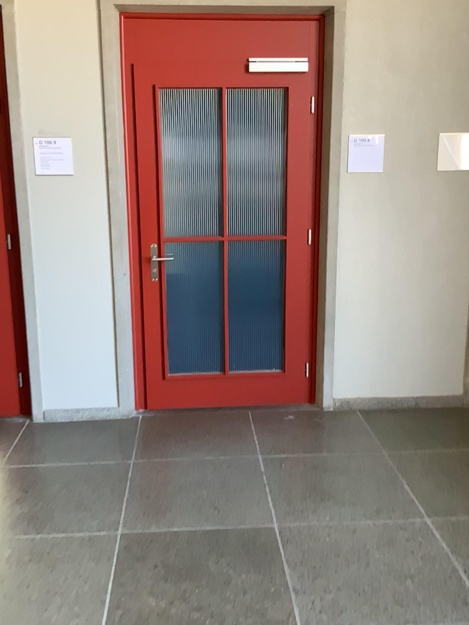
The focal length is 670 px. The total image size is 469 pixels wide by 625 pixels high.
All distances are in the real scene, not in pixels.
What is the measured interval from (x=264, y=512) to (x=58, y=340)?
1.73 metres

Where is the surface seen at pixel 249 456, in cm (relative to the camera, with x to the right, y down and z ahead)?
(8, 78, 366)

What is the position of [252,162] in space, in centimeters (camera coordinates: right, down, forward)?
(11, -90, 399)

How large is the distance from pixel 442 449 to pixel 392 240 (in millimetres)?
1272

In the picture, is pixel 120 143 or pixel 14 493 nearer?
pixel 14 493

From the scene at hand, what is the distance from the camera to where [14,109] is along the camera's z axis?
12.4 feet

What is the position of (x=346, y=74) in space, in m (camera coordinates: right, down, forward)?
(0.65, -1.38, 3.83)

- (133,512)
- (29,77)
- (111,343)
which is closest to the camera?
(133,512)

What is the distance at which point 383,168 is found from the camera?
3.97 m

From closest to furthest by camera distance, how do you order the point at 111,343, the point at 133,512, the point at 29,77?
the point at 133,512, the point at 29,77, the point at 111,343

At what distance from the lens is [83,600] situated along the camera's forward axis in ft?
8.17

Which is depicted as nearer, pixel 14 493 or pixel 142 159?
pixel 14 493

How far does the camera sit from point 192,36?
12.4 ft

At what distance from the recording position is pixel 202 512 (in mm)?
3085

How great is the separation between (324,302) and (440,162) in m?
1.09

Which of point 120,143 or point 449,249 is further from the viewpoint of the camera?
point 449,249

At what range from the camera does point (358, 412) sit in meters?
4.24

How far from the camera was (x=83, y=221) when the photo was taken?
391cm

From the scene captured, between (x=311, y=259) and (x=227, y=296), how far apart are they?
57 cm

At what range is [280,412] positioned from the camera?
168 inches

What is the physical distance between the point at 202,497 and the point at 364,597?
98cm

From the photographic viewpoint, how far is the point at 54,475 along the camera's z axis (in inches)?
135

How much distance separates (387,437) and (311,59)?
2.24 meters
